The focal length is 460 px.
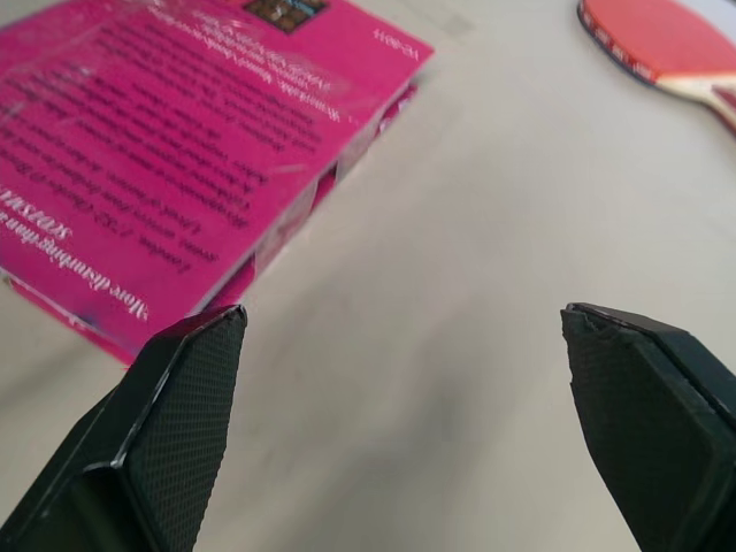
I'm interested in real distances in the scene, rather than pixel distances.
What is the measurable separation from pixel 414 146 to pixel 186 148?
10.7 cm

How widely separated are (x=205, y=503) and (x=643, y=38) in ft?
1.26

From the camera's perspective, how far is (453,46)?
0.28m

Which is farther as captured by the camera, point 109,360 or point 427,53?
point 427,53

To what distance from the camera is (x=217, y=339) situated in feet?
0.28

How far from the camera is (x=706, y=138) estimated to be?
11.23 inches

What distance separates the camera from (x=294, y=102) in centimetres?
19.9

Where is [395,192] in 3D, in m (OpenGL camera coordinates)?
(0.015, 0.038, -0.206)

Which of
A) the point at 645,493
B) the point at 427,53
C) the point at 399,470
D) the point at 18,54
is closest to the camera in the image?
the point at 645,493

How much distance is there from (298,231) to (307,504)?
103 mm

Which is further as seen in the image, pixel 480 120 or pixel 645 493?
pixel 480 120

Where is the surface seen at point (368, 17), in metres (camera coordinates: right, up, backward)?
(0.004, 0.137, -0.239)

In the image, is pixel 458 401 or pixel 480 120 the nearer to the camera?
pixel 458 401

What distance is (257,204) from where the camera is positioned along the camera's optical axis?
0.17m

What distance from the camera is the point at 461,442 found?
5.60 inches

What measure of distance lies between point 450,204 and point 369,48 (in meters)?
0.09

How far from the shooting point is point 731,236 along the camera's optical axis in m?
0.24

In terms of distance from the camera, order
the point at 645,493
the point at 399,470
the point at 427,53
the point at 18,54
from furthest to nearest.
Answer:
the point at 427,53, the point at 18,54, the point at 399,470, the point at 645,493

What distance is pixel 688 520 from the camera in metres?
0.06

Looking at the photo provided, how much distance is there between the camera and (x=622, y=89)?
0.29 m

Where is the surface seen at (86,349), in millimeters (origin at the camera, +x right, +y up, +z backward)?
(-87, -23, -143)

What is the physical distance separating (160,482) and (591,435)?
3.01 inches

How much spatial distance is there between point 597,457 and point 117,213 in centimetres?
15.5
